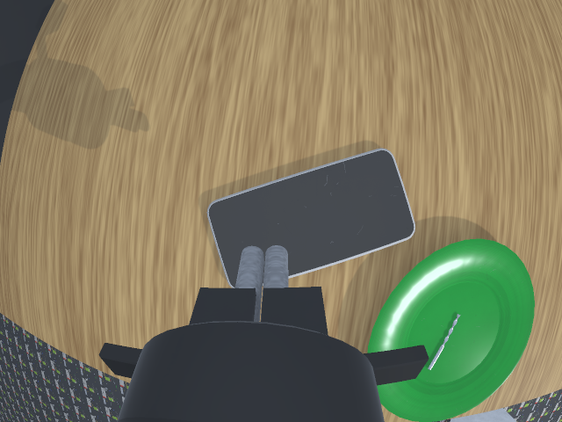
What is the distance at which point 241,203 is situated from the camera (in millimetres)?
203

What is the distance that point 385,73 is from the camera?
8.02 inches

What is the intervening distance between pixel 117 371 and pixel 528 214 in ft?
1.02

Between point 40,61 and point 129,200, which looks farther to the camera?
point 40,61

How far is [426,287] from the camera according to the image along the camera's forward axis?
18.7cm

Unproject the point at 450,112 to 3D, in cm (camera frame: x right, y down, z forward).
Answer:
(14.4, -8.4, 19.8)

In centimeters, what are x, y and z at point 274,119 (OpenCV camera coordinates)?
(-0.5, -7.2, 21.1)

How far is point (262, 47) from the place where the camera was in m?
0.21

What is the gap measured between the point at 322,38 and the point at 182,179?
0.17 metres

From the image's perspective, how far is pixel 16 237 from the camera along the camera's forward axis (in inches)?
9.32

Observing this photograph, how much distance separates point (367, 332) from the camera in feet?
0.66

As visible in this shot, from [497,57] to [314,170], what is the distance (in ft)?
0.76

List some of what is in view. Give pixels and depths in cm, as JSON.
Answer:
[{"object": "phone", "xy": [316, 214], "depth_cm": 19.8}, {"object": "plate", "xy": [477, 334], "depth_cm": 18.7}]

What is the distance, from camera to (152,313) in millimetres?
216

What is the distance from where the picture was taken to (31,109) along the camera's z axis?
240mm

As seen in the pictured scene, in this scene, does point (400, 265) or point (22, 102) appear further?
point (22, 102)

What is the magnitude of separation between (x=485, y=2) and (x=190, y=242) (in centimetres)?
40.2
